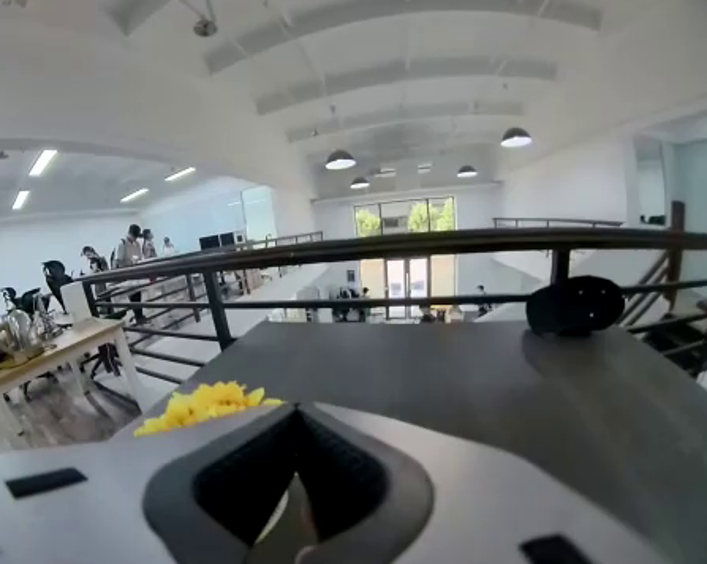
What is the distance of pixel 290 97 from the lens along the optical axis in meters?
3.341

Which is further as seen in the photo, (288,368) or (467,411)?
(288,368)

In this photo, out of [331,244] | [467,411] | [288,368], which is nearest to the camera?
[467,411]

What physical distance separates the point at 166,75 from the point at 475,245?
9.440ft

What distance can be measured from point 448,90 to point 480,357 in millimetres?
5025

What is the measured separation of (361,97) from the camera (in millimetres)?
3724

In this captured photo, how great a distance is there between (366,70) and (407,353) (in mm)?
4346

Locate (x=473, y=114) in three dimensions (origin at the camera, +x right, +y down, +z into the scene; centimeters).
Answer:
(260.8, -335.9, 428.7)

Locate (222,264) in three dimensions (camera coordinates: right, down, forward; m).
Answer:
(-0.542, -0.075, 0.895)

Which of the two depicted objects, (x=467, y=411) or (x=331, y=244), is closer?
(x=467, y=411)

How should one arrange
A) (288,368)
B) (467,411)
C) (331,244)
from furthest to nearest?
(331,244) → (288,368) → (467,411)

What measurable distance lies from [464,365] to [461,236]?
0.419 metres

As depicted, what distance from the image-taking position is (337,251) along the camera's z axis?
0.823 meters

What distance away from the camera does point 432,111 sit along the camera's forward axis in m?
4.224

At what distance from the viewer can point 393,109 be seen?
166.01 inches

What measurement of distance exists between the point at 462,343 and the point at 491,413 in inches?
10.45

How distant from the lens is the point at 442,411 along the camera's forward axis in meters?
0.390

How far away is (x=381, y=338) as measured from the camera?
68.8 centimetres

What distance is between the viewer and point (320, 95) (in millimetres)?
3360

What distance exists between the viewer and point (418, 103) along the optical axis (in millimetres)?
4070

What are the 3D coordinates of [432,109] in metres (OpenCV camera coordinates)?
(1.700, -3.351, 4.205)

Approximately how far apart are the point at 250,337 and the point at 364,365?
39.2 centimetres
